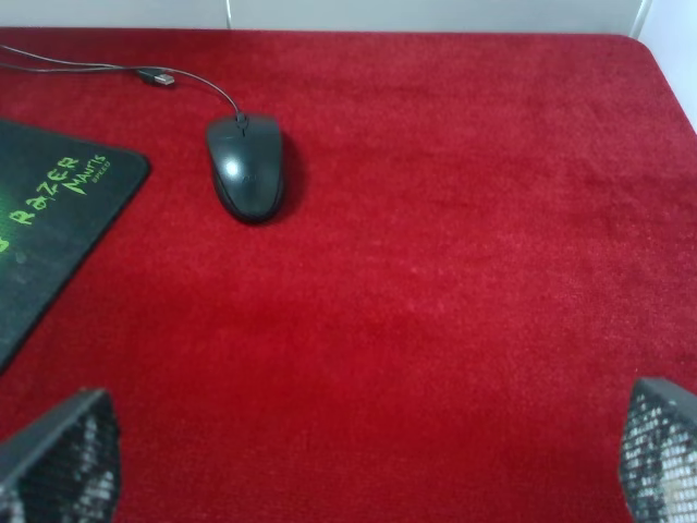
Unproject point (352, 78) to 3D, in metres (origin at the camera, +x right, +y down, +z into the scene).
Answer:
(0.001, -0.167, 0.606)

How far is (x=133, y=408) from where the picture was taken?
39.0 centimetres

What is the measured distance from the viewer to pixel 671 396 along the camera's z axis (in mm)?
115

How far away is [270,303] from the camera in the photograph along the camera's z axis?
0.439 metres

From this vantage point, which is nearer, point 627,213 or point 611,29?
point 627,213

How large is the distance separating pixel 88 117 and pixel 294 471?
356mm

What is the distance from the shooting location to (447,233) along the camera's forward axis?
484 mm

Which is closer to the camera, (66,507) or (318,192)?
(66,507)

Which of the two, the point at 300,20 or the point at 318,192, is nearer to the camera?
the point at 318,192

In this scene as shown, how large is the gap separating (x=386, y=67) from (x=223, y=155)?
214 mm

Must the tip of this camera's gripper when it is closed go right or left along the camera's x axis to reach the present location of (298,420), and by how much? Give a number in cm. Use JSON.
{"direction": "left", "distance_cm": 3.3}

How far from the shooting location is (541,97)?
0.597 m

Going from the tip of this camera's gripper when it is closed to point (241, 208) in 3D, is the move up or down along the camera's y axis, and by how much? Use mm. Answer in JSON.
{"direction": "up", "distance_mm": 68}

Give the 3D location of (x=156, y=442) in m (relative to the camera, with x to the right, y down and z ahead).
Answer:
(-0.110, 0.102, 0.376)

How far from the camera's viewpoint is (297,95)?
1.926 feet

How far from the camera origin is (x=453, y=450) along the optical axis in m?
0.376

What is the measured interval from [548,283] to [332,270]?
0.148m

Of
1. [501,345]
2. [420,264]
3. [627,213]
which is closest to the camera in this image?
[501,345]

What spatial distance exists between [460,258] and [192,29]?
1.210ft

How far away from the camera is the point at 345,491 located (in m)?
0.360

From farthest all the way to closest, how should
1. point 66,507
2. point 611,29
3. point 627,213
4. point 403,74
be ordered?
1. point 611,29
2. point 403,74
3. point 627,213
4. point 66,507

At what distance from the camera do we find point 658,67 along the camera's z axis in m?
0.636

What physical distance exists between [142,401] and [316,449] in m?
0.107

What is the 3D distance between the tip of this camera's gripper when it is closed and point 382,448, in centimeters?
26.7

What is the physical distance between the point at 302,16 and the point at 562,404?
17.68 inches

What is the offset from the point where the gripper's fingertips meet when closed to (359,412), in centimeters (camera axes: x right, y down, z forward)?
(0.3, 5.8, 26.9)

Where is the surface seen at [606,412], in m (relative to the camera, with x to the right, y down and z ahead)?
(0.150, 0.089, 0.394)
